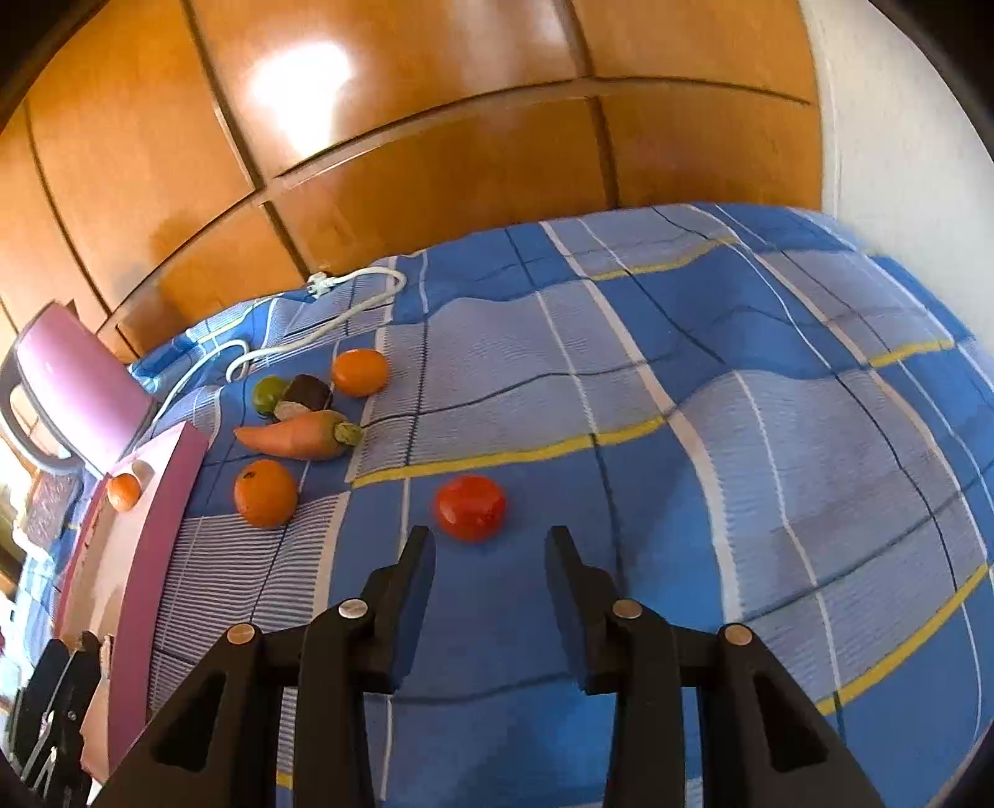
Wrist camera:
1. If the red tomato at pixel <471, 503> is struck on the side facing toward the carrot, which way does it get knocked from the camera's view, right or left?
Right
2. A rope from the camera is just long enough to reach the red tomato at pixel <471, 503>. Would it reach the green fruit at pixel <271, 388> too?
No
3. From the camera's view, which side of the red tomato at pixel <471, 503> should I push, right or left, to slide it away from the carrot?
Left
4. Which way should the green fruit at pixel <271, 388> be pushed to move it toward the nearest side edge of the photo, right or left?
Left
